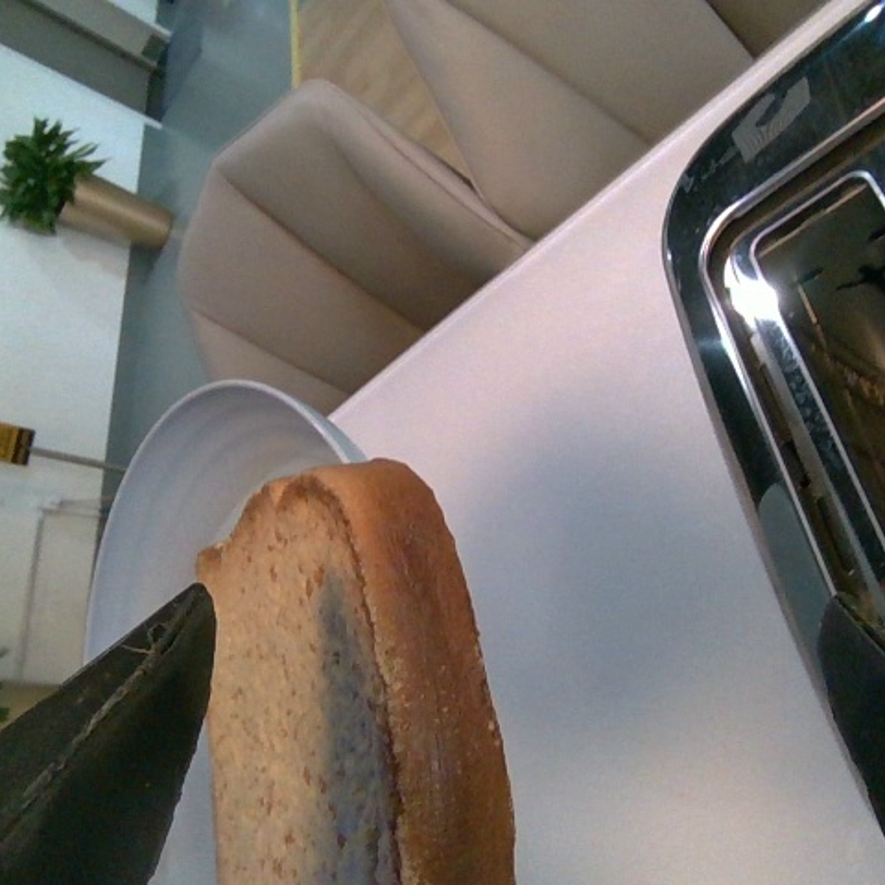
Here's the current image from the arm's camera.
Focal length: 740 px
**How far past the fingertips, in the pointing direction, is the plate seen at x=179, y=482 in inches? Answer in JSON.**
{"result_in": 5.3}

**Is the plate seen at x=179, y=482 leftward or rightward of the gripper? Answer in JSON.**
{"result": "left"}

